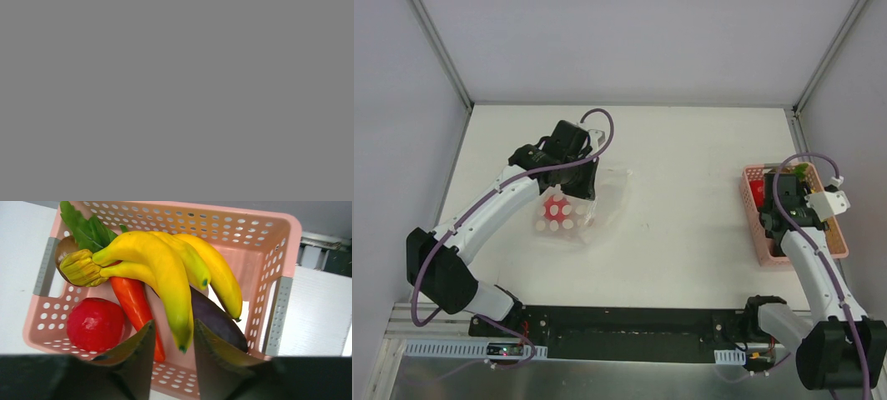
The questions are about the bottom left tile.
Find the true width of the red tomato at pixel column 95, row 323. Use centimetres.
7.3 cm
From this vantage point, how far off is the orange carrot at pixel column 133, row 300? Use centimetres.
25.0 cm
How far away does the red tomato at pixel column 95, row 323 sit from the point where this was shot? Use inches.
9.0 in
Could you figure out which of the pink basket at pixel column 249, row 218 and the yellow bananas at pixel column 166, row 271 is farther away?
The pink basket
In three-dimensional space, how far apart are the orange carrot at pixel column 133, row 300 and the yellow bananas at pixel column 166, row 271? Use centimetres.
10.3 cm
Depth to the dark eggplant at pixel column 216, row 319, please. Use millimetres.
218 mm
